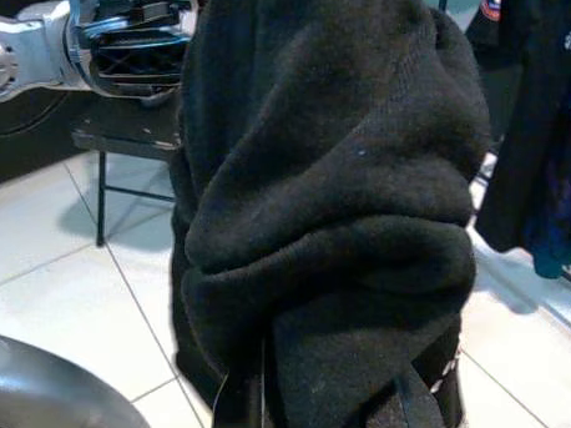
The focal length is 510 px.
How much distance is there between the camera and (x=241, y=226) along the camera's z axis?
8.4cm

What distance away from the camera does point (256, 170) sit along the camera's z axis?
0.086 meters

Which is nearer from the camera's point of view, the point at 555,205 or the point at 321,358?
the point at 321,358

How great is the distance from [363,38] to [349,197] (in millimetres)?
33

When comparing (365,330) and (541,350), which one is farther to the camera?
(541,350)

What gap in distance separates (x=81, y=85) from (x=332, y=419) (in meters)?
0.293

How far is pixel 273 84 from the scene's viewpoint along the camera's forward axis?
0.305 feet

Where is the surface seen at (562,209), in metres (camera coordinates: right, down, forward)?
(0.485, -0.009, 0.897)

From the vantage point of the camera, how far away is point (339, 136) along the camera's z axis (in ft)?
0.279

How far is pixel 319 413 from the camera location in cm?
6.8

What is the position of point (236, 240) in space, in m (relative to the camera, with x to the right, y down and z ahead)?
(-0.008, 0.004, 0.082)

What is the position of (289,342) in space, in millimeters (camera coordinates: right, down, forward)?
(1, 19, 75)

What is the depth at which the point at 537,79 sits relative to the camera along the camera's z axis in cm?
82.2

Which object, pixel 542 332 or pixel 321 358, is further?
pixel 542 332

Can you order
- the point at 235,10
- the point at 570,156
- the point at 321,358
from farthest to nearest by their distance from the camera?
the point at 570,156
the point at 235,10
the point at 321,358

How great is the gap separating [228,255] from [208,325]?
0.012 meters

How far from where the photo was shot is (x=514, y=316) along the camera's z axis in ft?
3.554

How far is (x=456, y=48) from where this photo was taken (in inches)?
3.87

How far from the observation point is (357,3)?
90mm

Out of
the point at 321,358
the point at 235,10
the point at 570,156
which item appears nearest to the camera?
the point at 321,358

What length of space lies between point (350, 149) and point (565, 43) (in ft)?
2.793

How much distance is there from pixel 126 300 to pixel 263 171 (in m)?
1.233
